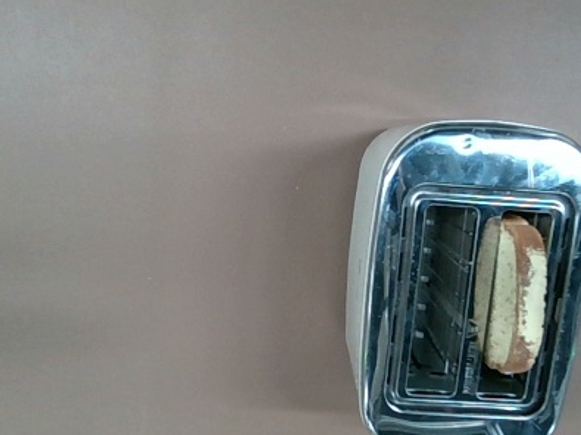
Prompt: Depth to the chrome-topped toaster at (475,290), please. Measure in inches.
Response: 15.5

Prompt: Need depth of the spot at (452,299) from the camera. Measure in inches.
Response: 16.2

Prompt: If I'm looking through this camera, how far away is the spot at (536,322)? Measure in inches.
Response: 13.5

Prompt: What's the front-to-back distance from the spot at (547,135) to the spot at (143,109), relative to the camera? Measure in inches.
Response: 7.1

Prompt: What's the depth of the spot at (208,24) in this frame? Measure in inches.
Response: 21.4

